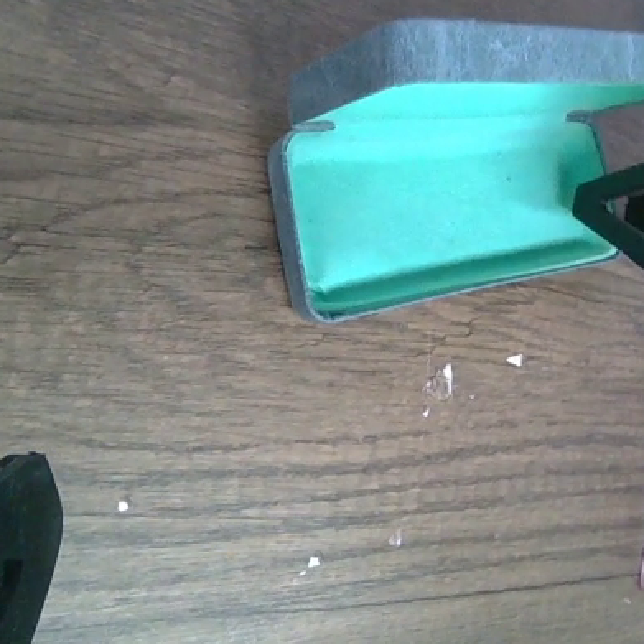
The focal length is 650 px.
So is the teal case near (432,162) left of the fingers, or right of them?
right

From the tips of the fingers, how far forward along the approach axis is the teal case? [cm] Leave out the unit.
18.4

